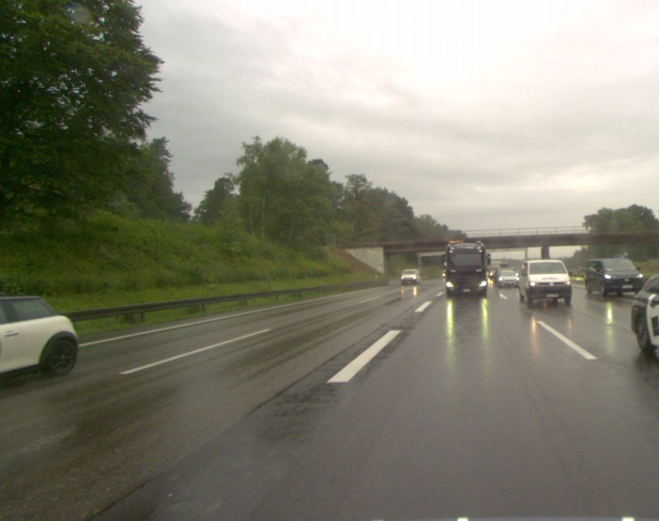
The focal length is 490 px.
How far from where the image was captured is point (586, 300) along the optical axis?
20.2 metres

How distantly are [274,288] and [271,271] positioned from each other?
3909mm

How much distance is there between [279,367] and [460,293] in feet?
69.4

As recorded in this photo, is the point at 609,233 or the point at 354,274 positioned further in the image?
the point at 609,233

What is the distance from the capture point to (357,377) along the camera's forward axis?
315 inches

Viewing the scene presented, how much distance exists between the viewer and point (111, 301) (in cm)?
2158

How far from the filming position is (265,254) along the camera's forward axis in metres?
43.9

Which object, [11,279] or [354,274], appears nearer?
[11,279]

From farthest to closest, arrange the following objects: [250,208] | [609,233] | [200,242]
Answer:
[609,233] > [250,208] > [200,242]

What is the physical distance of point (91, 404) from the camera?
7747mm

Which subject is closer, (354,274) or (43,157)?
(43,157)

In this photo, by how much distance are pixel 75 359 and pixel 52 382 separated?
564mm

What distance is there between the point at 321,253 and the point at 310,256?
3914mm

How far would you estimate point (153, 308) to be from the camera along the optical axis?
781 inches

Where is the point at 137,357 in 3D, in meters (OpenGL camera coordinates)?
(-3.84, -2.10, -12.00)

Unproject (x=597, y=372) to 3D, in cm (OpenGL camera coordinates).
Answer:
(410, -172, -668)

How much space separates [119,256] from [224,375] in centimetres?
1916

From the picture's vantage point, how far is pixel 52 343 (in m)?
9.41

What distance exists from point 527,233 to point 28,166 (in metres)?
56.6

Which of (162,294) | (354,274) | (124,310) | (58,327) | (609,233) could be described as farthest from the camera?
(609,233)

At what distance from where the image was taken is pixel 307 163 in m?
56.6

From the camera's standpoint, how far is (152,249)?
31080 millimetres

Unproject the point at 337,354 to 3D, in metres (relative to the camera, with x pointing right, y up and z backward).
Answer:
(0.28, -1.96, -10.54)
